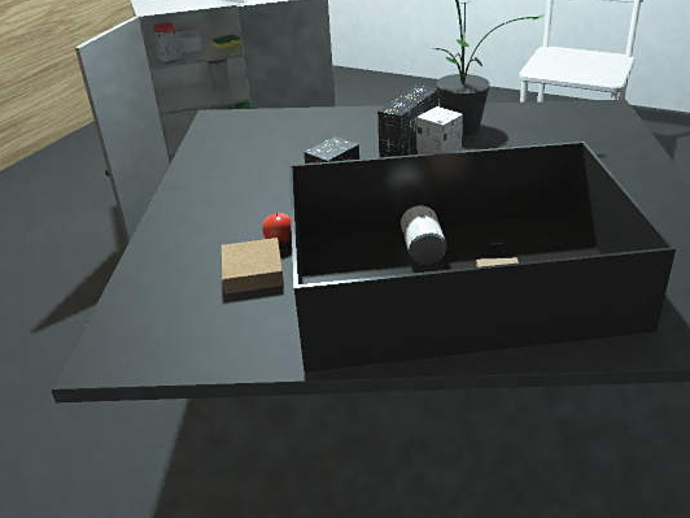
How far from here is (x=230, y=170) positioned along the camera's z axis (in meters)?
1.758

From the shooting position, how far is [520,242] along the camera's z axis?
1.425 meters

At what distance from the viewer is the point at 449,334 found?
45.03 inches

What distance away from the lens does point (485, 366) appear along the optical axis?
3.749ft

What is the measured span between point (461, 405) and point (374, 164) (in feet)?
3.114

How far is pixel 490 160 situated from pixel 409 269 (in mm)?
281

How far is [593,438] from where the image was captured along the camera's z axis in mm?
1934

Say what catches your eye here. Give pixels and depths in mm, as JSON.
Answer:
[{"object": "can", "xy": [423, 235], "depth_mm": 1337}, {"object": "box", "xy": [250, 265], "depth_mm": 1358}]

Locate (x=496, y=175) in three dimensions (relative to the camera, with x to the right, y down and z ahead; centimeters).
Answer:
(31.0, -17.0, 143.8)

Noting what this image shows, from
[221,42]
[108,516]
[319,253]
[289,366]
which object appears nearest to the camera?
[289,366]

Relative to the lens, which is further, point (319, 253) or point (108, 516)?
point (108, 516)

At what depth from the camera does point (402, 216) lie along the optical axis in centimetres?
143.1

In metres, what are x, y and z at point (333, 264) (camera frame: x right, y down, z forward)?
(-0.021, 0.010, 1.400)

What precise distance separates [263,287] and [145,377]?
276mm

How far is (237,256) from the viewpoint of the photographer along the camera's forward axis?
1.386 meters

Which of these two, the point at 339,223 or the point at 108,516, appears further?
the point at 108,516

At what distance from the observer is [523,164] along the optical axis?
142.7cm

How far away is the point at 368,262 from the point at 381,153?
269 mm
